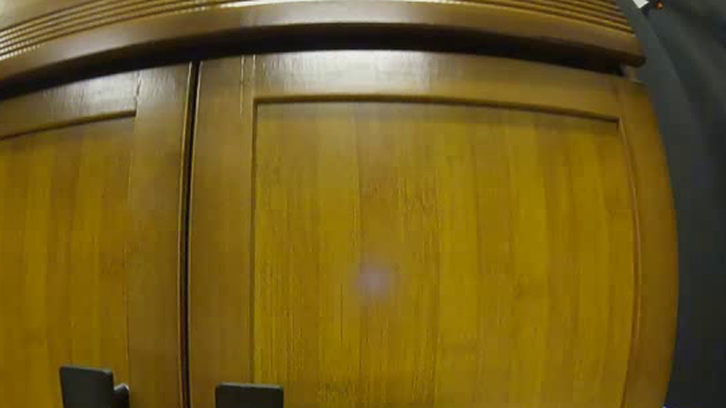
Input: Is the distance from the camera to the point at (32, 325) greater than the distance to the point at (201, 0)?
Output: no
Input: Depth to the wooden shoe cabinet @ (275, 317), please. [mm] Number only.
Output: 204
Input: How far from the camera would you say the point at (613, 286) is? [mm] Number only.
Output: 217
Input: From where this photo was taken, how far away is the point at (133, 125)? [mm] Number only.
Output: 222
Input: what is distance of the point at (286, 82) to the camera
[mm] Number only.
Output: 230
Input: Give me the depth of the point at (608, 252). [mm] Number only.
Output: 221
